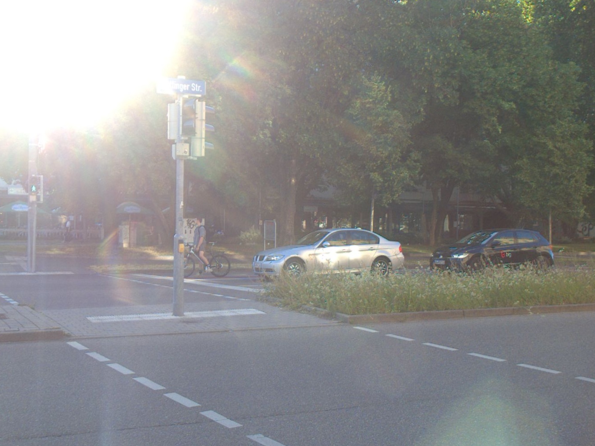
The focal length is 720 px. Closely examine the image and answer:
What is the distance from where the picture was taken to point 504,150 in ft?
126

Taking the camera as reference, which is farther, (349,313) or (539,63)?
(539,63)

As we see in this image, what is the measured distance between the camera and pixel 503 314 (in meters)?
11.7

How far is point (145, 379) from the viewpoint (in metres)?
6.80

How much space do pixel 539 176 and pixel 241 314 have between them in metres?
27.7

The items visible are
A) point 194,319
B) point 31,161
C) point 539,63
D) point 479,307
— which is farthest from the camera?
point 539,63

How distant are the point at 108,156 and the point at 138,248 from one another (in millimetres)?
7191

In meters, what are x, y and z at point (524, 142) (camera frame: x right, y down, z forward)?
(11.14, -3.80, 36.00)

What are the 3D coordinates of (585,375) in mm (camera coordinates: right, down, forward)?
(2941, 1483, 7502)

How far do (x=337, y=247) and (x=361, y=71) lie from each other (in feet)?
44.4

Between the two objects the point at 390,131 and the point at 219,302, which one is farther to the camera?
the point at 390,131

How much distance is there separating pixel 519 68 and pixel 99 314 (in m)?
28.8

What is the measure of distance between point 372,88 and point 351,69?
194 cm

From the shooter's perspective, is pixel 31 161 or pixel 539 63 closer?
pixel 31 161

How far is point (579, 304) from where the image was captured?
12452mm

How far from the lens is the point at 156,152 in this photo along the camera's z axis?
92.0 feet

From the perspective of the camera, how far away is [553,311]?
12174mm

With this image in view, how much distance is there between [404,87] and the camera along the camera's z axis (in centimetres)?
3718

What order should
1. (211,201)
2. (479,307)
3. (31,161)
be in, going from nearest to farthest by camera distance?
(479,307), (31,161), (211,201)

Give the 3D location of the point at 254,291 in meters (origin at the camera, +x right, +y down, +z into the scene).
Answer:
(-0.94, 1.42, 15.65)

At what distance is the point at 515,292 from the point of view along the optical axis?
483 inches

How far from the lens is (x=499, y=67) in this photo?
34025mm

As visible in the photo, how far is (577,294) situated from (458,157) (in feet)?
74.5
